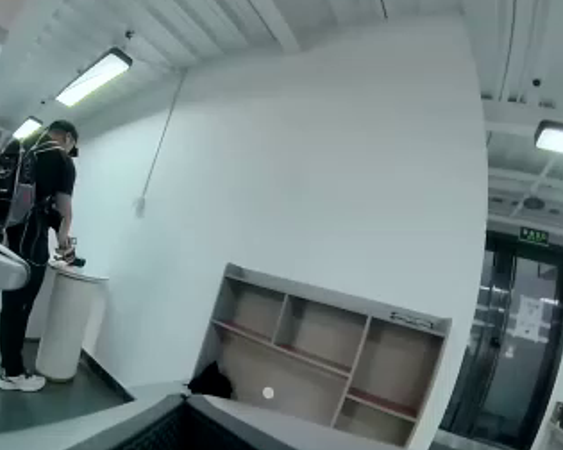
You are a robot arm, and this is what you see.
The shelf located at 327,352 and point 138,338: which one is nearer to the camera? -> The shelf located at 327,352.
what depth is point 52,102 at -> 2.62 meters.
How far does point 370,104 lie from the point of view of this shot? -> 1.38 meters.
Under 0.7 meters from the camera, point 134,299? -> No.
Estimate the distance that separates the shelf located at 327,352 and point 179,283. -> 0.87 meters.
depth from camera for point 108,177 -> 2.22 meters.
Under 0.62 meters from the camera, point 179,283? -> No.
